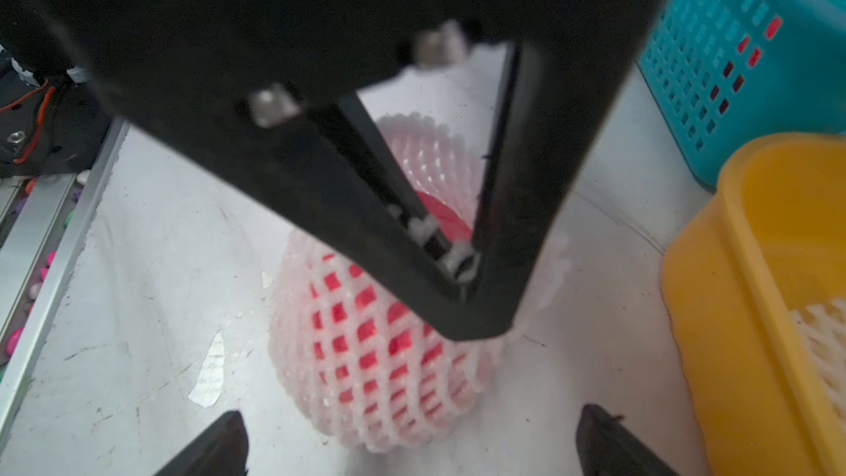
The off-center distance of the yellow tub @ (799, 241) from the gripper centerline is 8.3 inches to the right.
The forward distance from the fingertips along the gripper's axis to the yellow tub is 4.1 inches.
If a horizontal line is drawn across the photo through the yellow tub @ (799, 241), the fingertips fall below it.
